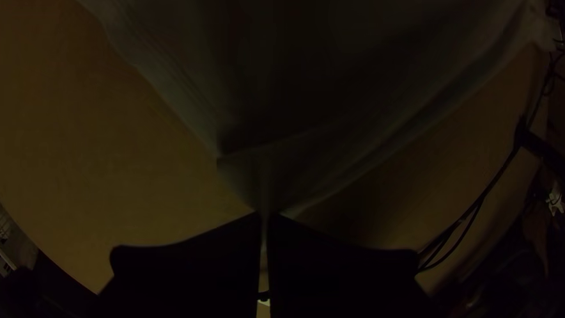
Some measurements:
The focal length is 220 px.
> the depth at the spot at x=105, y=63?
8.1 centimeters
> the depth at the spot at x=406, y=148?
13.3 centimeters
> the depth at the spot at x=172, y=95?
9.7 centimeters
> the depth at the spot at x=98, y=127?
9.5 centimeters
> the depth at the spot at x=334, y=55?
9.4 centimeters
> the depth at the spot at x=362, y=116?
10.7 centimeters
